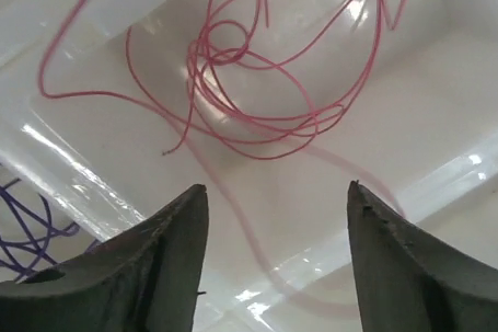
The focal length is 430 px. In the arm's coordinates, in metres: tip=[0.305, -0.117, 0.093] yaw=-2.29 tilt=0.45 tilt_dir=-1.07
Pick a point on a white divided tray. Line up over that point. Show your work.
White divided tray: pixel (455, 123)
Spot straight below the gripper: (255, 110)
Gap right in the image ≈ 0.071 m
Gap up in the image ≈ 0.017 m (measured in the arm's xy plane; from this camera angle, the point appears below the landing spot)
Image right, in the arm's axes = (cos(yaw), sin(yaw)) = (cos(-2.29), sin(-2.29)) = (-0.659, -0.752)
Image up, in the arm's axes = (-sin(yaw), cos(yaw)) = (0.752, -0.659)
Move = gap right × image right + gap up × image up = 0.071 × (-0.659, -0.752) + 0.017 × (0.752, -0.659) = (-0.034, -0.065) m
Goal = tip + move = (0.305, -0.117) + (-0.034, -0.065) = (0.271, -0.182) m
Distance to move = √((-0.034)² + (-0.065)²) = 0.073 m
Already lined up (within 0.02 m)? 0.073 ≥ 0.02, so no
